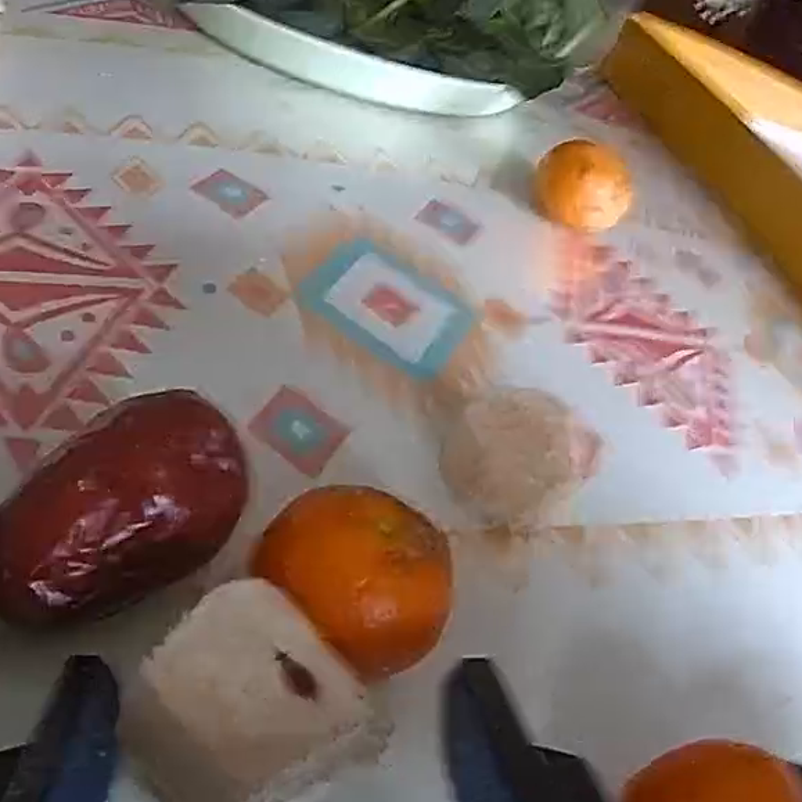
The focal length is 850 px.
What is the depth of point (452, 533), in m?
0.174
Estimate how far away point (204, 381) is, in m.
0.183
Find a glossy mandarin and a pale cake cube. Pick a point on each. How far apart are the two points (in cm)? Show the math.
Glossy mandarin: pixel (356, 578), depth ≈ 12.6 cm
Pale cake cube: pixel (252, 723), depth ≈ 10.4 cm
Offset in the image plane ≈ 2.2 cm
Depth offset = 12.6 - 10.4 = 2.2 cm
Straight-line distance = √(offset in the image plane² + depth offset²) = √(2.2² + 2.2²) = 3.1 cm
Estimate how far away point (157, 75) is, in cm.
27.5
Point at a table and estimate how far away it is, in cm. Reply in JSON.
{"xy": [702, 578], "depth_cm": 18.8}
